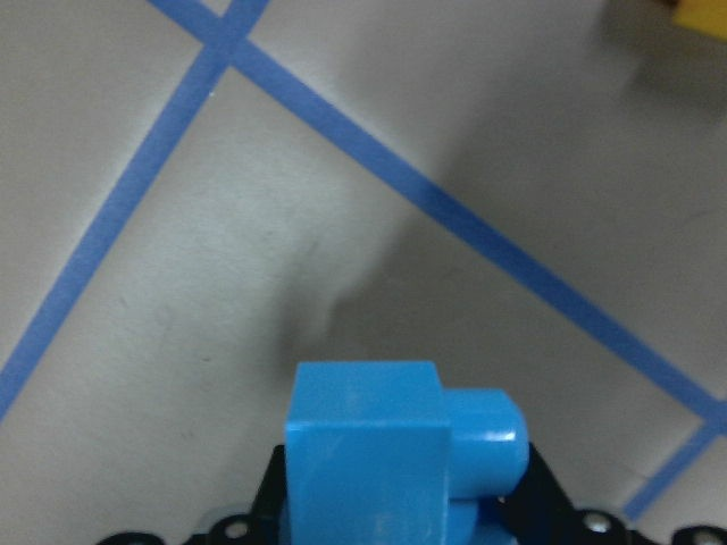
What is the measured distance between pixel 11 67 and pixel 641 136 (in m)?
0.21

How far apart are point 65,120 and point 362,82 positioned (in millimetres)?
101

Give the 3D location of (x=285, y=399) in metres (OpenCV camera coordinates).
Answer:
(-0.031, 0.048, 0.203)

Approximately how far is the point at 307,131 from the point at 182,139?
43mm

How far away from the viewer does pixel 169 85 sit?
0.18m

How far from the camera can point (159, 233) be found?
0.19 metres

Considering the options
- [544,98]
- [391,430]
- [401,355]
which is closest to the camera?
[391,430]

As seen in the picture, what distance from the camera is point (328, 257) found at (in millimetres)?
191

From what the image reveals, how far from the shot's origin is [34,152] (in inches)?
7.04

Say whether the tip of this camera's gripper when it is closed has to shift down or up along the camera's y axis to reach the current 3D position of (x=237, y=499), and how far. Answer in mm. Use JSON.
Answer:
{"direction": "down", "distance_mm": 33}

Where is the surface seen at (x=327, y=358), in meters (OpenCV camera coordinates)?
(-0.015, 0.032, 0.200)

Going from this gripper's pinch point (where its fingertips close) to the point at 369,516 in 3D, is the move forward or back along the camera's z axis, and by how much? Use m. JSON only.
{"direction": "back", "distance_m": 0.044}

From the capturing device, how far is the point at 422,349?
20.2 centimetres

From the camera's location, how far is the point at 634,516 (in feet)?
0.74

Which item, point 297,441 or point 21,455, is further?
point 21,455

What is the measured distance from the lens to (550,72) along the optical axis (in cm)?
17.9

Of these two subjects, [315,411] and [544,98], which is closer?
[315,411]

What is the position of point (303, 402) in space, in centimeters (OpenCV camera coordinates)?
(-1.4, 2.9, 11.8)

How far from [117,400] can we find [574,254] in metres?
0.18

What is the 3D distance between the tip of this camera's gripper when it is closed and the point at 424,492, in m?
0.05

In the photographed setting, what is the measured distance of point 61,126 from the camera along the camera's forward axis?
0.18 metres

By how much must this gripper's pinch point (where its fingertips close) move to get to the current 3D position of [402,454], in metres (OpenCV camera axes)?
(-0.005, -0.019, -0.048)

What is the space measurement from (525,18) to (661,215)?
86 mm

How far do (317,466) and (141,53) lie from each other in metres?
0.14

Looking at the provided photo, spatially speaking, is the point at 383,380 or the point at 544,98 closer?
the point at 383,380

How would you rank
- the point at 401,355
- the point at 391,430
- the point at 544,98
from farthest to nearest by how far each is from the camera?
1. the point at 401,355
2. the point at 544,98
3. the point at 391,430

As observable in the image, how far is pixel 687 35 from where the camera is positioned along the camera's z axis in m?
0.18
